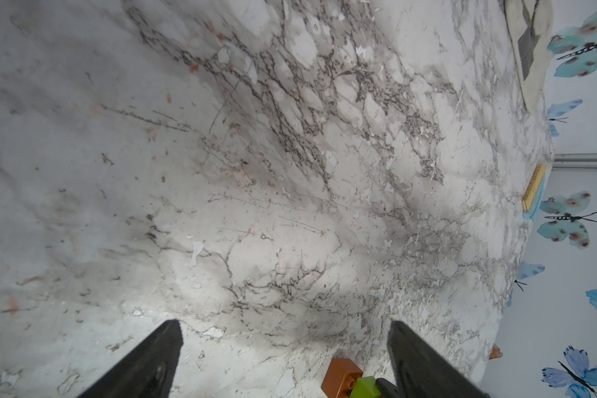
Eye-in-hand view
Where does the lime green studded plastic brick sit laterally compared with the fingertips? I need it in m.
0.084 m to the right

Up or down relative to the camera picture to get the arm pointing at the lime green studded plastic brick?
down

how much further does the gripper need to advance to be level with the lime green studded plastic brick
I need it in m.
0.058 m

